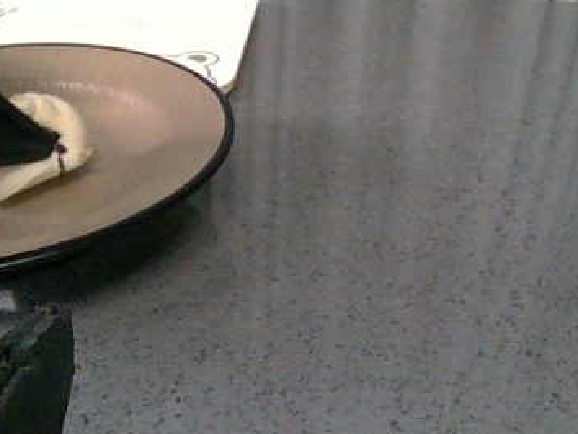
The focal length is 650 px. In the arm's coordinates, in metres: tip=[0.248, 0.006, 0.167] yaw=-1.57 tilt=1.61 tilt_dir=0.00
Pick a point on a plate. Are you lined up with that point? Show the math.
Plate: at (147, 115)
Spot straight below the gripper: below the picture
Offset right in the picture ≈ -0.076 m
Offset up in the picture ≈ 0.253 m
Picture right, in the arm's axes = (cos(yaw), sin(yaw)) = (cos(-1.57), sin(-1.57)) = (0.001, -1.000)
Picture up, in the arm's axes = (-sin(yaw), cos(yaw)) = (1.000, 0.001)
Move = offset right · picture right + offset up · picture up = -0.076 · (0.001, -1.000) + 0.253 · (1.000, 0.001) = (0.253, 0.076) m
Target = tip + move = (0.248, 0.006) + (0.253, 0.076) = (0.501, 0.082) m
Distance to move = √(0.253² + 0.076²) = 0.264 m
Lined up (within 0.02 m)? 0.264 ≥ 0.02, so no
